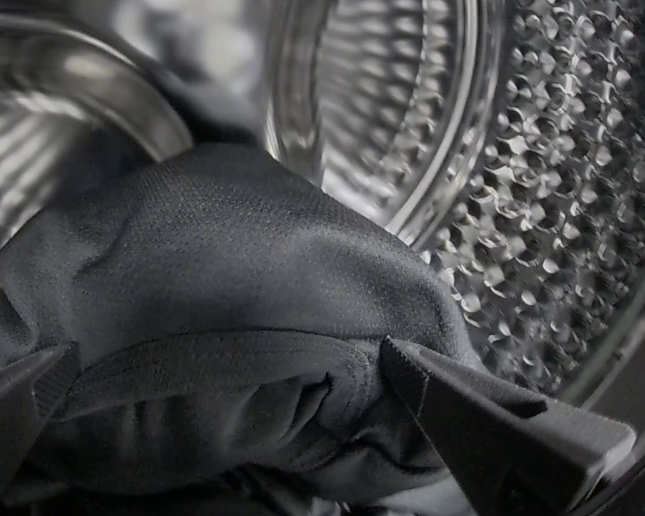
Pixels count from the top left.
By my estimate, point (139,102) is 123 mm from the camera.
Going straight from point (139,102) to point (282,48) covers 78 mm.
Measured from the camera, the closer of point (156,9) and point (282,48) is point (156,9).
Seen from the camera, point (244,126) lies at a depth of 151 mm.
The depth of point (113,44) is 107 mm.
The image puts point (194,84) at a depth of 132 mm.
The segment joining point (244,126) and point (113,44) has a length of 78 mm.
